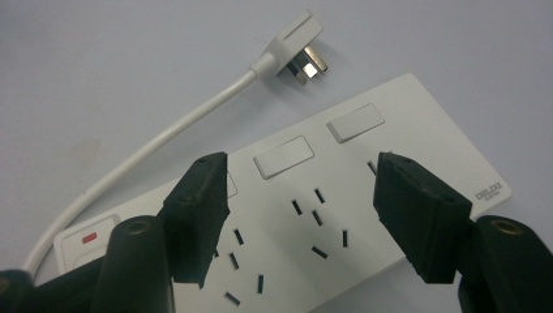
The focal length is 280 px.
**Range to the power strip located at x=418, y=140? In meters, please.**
Around 0.149m.

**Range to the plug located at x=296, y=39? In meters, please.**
Around 0.171m.

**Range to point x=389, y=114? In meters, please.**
Around 0.156m.

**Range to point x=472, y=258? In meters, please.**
Around 0.064m.

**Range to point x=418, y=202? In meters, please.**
Around 0.075m.

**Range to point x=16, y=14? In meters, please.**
Around 0.237m.

